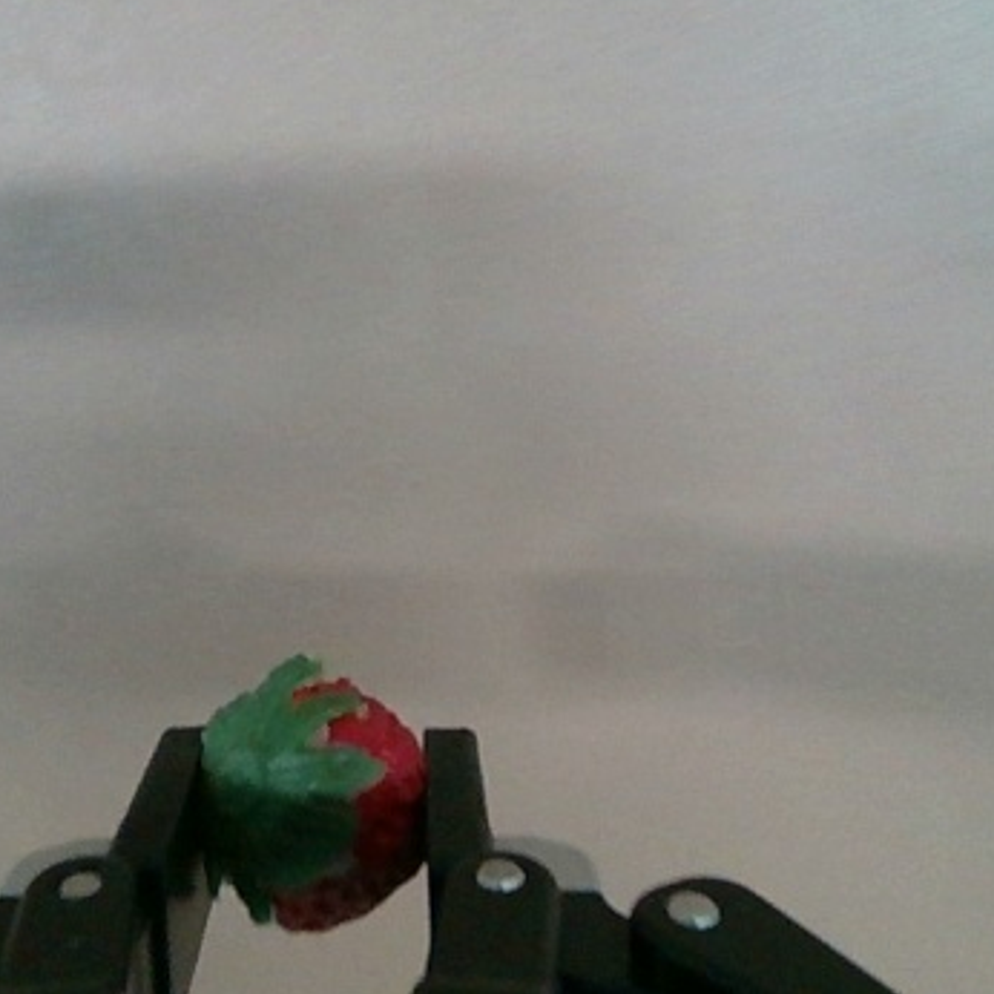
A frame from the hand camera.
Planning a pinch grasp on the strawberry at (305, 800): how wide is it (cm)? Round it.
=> Close to 3 cm.
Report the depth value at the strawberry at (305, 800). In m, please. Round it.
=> Roughly 0.13 m from the viewpoint.
